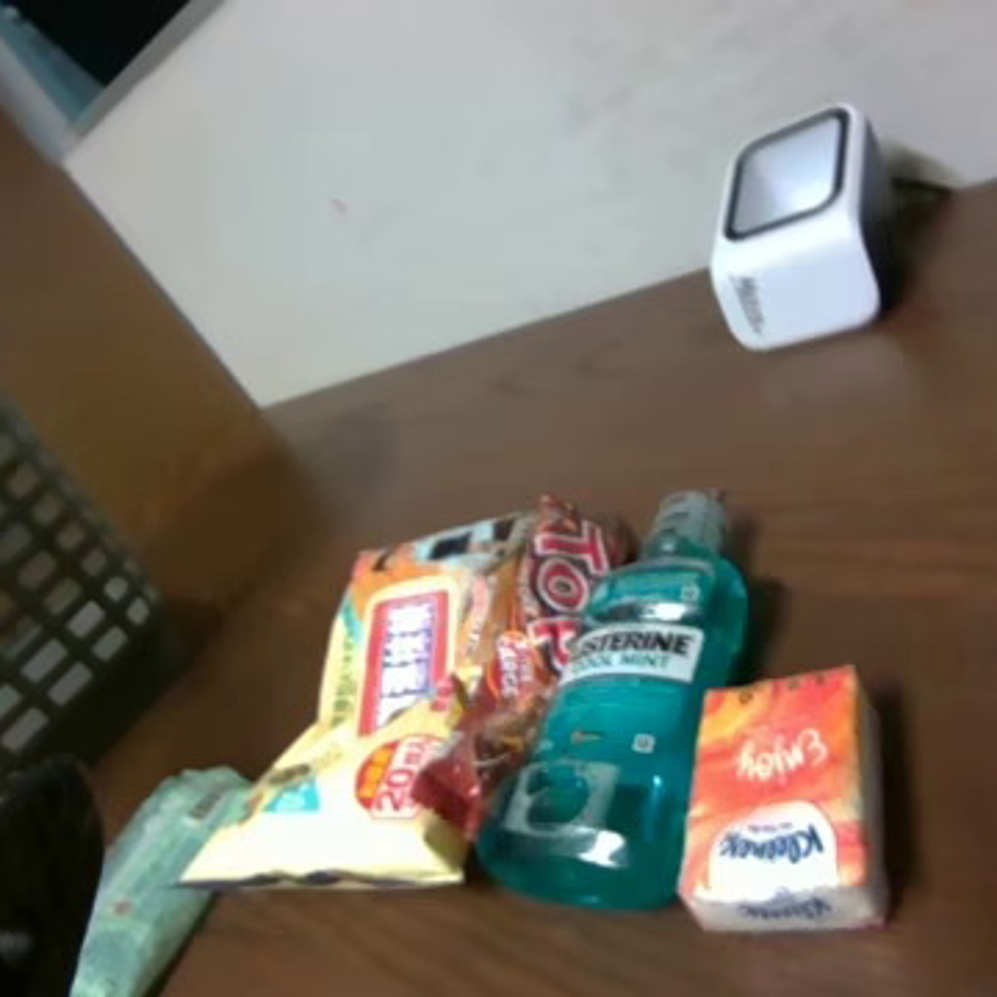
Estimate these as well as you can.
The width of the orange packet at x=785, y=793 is 5.4 centimetres.
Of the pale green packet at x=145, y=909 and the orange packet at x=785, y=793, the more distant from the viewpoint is the pale green packet.
